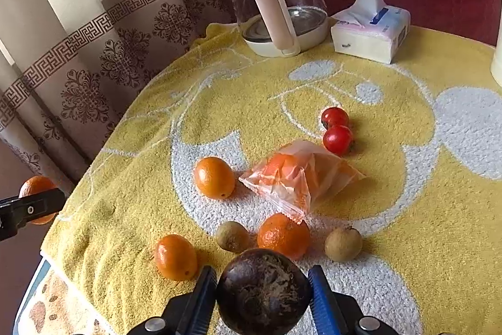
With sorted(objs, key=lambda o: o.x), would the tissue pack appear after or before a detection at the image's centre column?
After

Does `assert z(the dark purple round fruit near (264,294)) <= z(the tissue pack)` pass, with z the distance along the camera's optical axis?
Yes

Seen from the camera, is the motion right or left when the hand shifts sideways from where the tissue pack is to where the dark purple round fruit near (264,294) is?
Left

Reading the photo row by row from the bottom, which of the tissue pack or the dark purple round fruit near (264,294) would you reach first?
The dark purple round fruit

